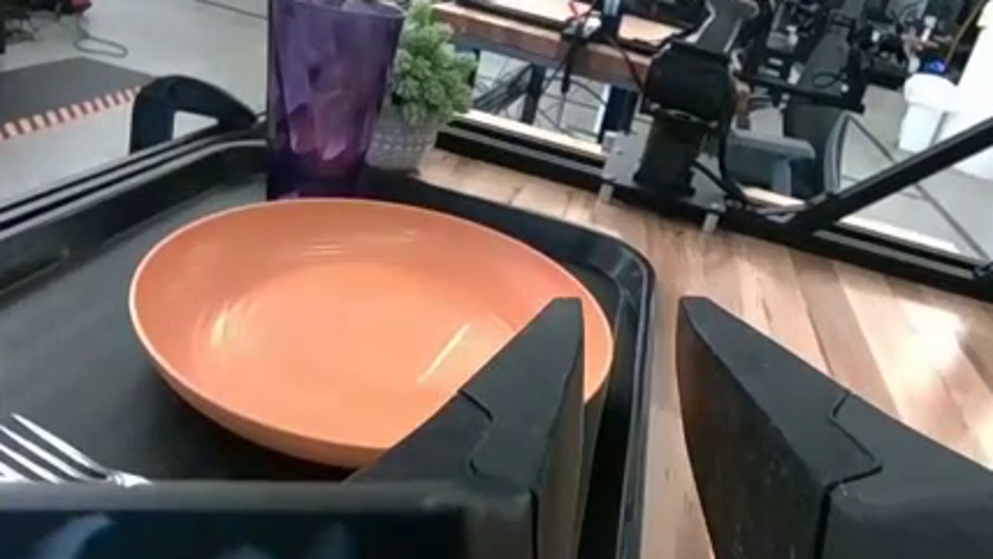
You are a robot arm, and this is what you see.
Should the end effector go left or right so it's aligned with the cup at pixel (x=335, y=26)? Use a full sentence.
Horizontally, the cup at pixel (x=335, y=26) is offset from the gripper to the left.
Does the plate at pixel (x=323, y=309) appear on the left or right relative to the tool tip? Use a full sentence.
Compared with the jaws, the plate at pixel (x=323, y=309) is off to the left.
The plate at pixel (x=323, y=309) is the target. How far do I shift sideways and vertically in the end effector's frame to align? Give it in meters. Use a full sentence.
To line the gripper up with the plate at pixel (x=323, y=309) in its own frame, it should move 0.154 m to the left and 0.151 m down.
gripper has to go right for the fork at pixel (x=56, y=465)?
No.
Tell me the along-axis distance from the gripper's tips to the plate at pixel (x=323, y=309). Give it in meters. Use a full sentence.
The forward offset of the plate at pixel (x=323, y=309) from the gripper's fingertips along the tool axis is 0.292 m.
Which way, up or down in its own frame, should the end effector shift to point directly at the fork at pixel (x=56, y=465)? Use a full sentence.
For pointing at the fork at pixel (x=56, y=465), the required vertical shift in the end effector's frame is down.
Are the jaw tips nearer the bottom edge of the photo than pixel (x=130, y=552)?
No.
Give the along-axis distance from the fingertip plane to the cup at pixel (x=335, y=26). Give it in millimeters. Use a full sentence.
Along the gripper's pointing direction, the cup at pixel (x=335, y=26) lies ahead of the fingertips by 392 mm.
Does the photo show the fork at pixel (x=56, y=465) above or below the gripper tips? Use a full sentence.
The fork at pixel (x=56, y=465) appears below the gripper tips in the photo.
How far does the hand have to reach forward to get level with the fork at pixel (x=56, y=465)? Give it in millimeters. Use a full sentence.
In the pointing direction, the distance still to close between the jaws and the fork at pixel (x=56, y=465) is 143 mm.
